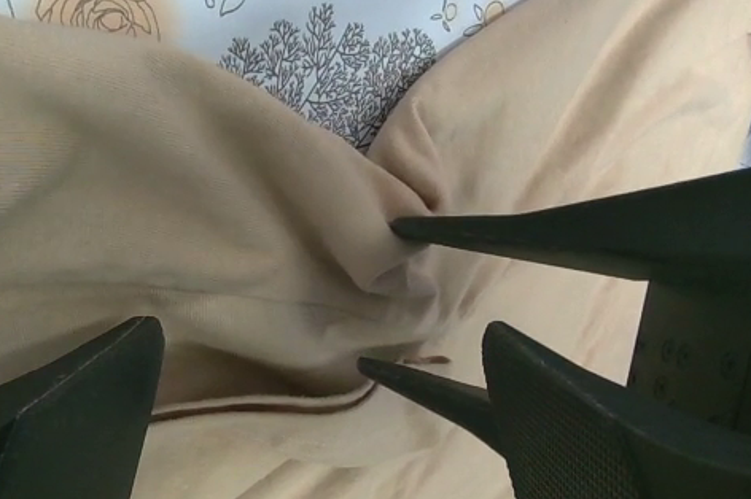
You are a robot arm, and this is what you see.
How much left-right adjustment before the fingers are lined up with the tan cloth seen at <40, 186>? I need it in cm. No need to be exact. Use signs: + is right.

-5

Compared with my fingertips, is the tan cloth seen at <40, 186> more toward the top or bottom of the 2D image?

top

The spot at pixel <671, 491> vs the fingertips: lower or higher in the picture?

lower

